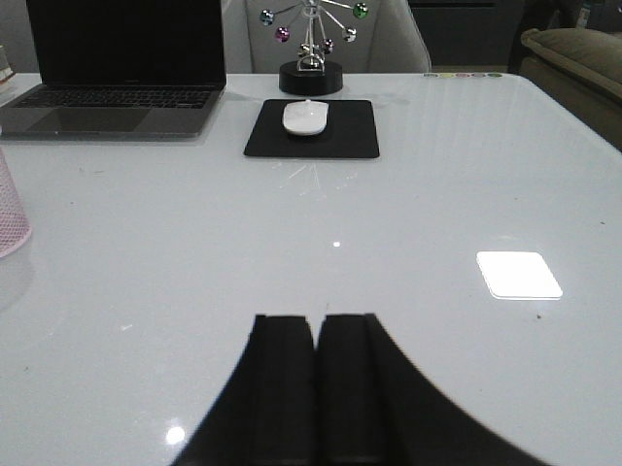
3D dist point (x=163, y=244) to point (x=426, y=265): 0.23 m.
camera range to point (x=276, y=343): 0.10 m.
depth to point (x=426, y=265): 0.39 m.
